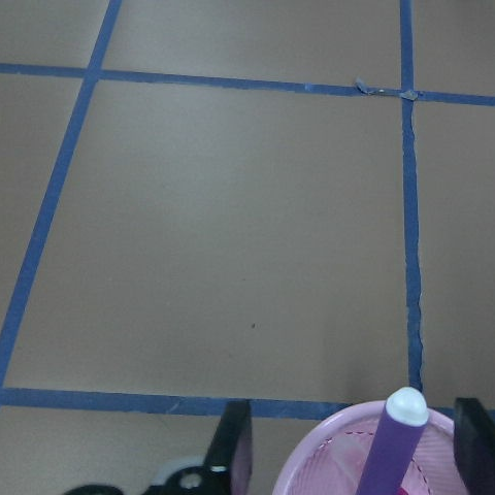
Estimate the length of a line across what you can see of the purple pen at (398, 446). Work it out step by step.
Physical size ≈ 1.4 cm
Edges: (374, 437), (414, 452)
Size in the image = √((414 − 374)² + (452 − 437)²) = 43 px
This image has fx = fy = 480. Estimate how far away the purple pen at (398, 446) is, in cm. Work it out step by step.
Distance from the camera = focal length × physical size / size in the image = 480 × 1.4 / 43 = 15.6 cm
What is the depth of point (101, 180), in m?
0.331
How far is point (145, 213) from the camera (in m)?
0.322
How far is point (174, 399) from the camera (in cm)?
27.4
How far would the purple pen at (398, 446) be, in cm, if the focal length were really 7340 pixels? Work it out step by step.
Distance from the camera = focal length × physical size / size in the image = 7340 × 1.4 / 43 = 239.0 cm
